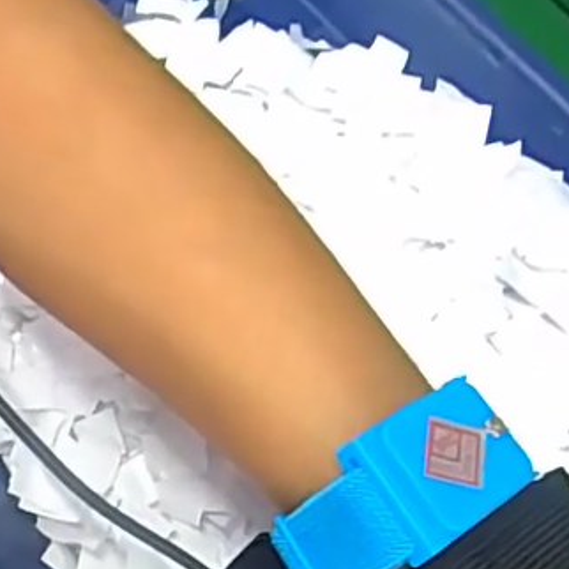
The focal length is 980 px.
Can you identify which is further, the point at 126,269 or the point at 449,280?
the point at 449,280

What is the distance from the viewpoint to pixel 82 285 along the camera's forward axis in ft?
0.70

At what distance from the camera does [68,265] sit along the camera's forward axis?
21.3cm

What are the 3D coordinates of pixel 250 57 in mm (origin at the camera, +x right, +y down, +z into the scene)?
(-13, -85, 393)

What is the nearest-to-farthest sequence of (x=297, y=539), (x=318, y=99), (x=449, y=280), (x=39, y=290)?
(x=297, y=539) < (x=39, y=290) < (x=449, y=280) < (x=318, y=99)

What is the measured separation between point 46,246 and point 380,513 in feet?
0.30

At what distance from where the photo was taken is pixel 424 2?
1.248ft

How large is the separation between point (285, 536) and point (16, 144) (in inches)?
3.87

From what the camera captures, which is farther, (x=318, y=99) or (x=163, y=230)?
(x=318, y=99)

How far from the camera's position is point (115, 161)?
212 millimetres

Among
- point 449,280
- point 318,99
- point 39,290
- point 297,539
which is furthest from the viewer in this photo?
point 318,99

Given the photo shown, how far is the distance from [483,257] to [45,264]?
0.17 m

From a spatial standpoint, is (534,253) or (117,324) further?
(534,253)

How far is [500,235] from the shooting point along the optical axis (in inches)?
13.27

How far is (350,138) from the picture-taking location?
0.37m

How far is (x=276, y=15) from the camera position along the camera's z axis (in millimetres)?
401

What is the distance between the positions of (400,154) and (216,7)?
0.10m

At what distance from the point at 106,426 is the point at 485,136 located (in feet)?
0.55

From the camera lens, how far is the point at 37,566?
276mm

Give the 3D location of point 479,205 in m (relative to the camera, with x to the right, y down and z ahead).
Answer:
(0.067, -0.026, 0.342)

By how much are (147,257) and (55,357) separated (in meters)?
0.13

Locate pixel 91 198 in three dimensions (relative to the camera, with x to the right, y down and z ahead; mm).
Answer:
(-40, -17, 210)

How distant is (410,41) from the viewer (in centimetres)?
38.3
